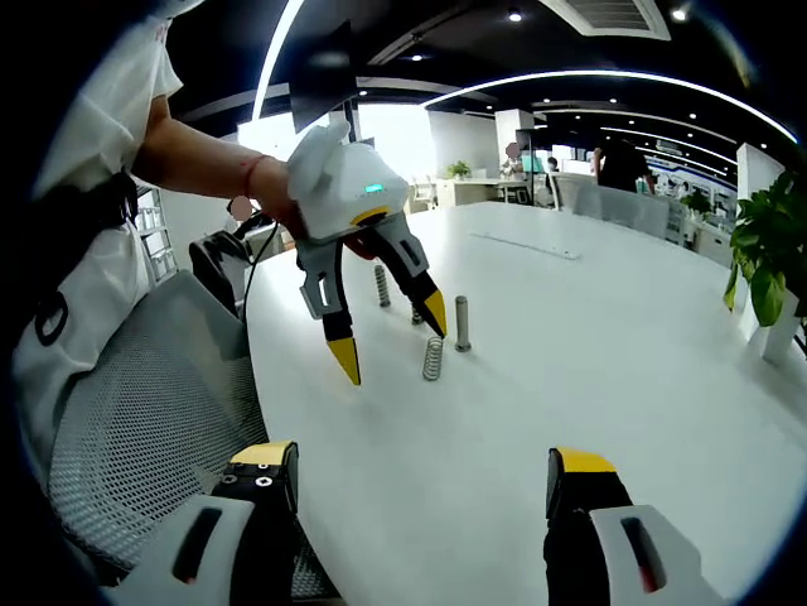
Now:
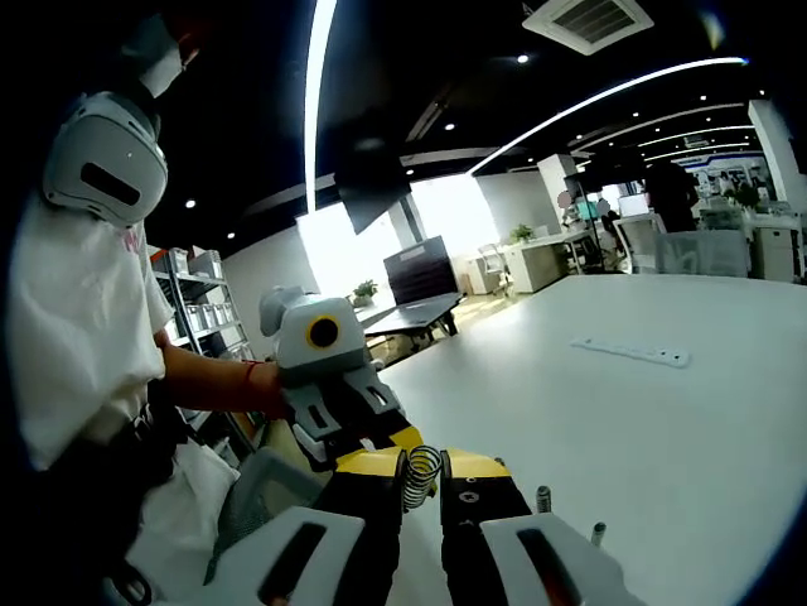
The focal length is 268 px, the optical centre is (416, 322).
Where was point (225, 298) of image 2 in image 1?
[155, 203]
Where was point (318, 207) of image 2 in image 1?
[263, 115]
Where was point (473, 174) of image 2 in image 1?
[426, 107]
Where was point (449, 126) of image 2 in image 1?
[416, 58]
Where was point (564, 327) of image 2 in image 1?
[468, 226]
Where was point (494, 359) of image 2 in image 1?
hidden
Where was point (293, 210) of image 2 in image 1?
[236, 116]
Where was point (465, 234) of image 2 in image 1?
[404, 158]
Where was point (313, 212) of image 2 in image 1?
[256, 120]
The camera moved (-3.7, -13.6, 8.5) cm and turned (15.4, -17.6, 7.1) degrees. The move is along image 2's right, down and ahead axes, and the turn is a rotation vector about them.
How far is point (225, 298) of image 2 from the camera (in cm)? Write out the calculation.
Same point in image 1: (155, 203)
Lens distortion: too large to triangulate
Estimated depth ≈ 274.4 cm
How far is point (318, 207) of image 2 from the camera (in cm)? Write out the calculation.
Same point in image 1: (263, 115)
Lens distortion: too large to triangulate
Estimated depth ≈ 394.8 cm
